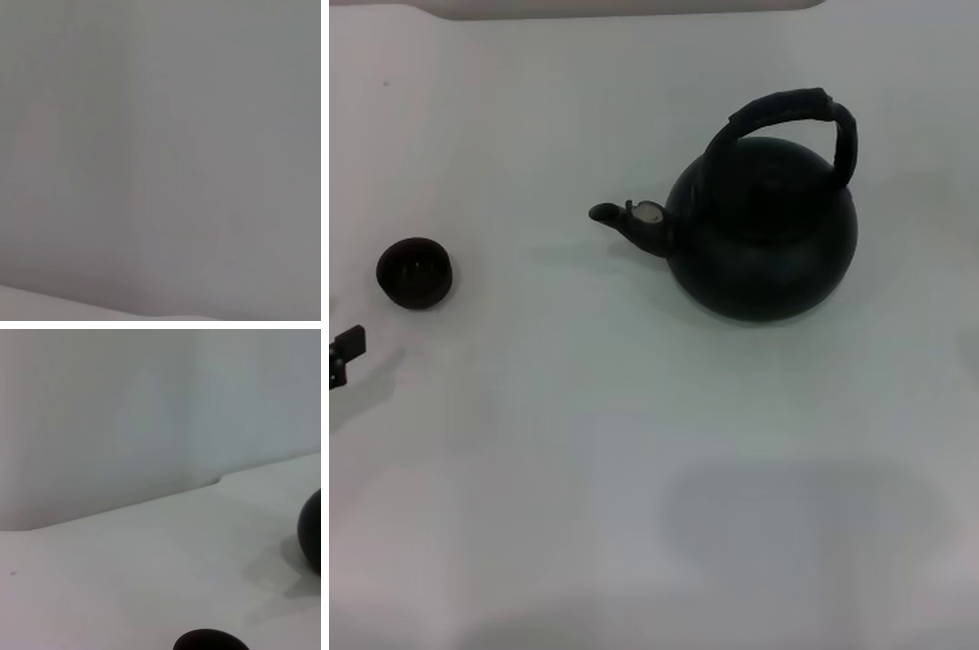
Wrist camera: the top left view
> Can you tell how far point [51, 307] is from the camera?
490 mm.
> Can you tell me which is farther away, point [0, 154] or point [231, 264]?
Point [0, 154].
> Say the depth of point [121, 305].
522 mm.
